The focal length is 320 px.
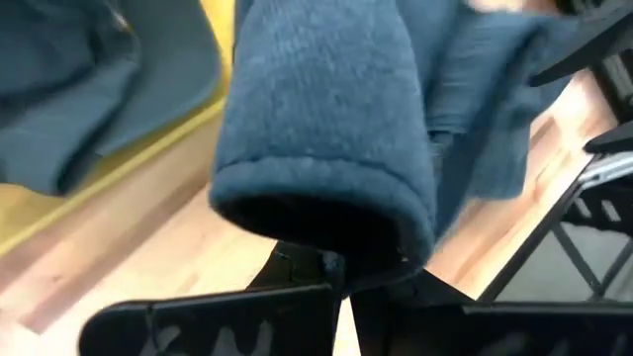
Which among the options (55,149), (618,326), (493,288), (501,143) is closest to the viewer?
(618,326)

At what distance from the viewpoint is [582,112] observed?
1.402 feet

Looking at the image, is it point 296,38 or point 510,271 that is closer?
point 296,38

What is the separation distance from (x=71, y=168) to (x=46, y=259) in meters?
0.102

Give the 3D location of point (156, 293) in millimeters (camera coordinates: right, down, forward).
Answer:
(-141, 98, 276)

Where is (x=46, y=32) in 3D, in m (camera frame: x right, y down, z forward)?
(-0.184, -0.101, 0.215)

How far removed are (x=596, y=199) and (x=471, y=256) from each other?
0.223m

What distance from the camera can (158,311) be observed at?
0.109 ft

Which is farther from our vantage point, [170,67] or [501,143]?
[501,143]

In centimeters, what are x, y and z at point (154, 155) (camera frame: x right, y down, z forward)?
(-13.8, -2.1, 26.9)

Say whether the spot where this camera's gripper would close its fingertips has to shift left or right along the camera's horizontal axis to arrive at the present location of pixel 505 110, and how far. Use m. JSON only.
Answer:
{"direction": "right", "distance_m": 0.168}

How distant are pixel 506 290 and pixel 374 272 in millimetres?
423

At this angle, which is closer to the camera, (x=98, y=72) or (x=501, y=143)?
(x=98, y=72)

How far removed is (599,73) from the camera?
0.434 m

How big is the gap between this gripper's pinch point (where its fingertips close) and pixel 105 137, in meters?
0.195

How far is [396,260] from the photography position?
0.073 meters

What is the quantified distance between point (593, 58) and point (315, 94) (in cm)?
19.9

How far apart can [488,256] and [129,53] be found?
0.426 metres

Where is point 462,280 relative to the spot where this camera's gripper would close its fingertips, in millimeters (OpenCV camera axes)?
(162, 101, 273)

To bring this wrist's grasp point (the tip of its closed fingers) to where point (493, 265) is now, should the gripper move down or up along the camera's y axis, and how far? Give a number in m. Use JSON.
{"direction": "down", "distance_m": 0.087}

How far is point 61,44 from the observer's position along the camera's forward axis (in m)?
0.221

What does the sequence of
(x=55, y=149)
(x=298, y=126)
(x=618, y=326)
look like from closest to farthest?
(x=618, y=326)
(x=298, y=126)
(x=55, y=149)

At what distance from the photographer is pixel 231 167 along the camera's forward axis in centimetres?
6.5

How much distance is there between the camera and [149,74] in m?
0.242

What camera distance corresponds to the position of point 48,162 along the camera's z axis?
19.3cm

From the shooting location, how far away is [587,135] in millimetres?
434

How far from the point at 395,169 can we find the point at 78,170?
22.1 centimetres
